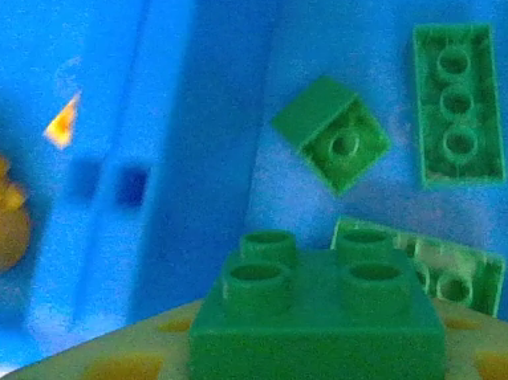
1. From the viewpoint of someone facing the lens, which side is the green brick at (x=460, y=144) on when compared to the green lego at (x=316, y=346), right or left?
[A] right
[B] left
B
2. Someone named the side of the green brick at (x=460, y=144) that the green lego at (x=316, y=346) is on and got it right. Which side did they name, left or right?
[A] right
[B] left
B
3. Flicking between left and right images of a stereo camera here, which would appear to jump less: the green brick at (x=460, y=144) or the green lego at (x=316, y=346)?
[A] the green brick
[B] the green lego
A
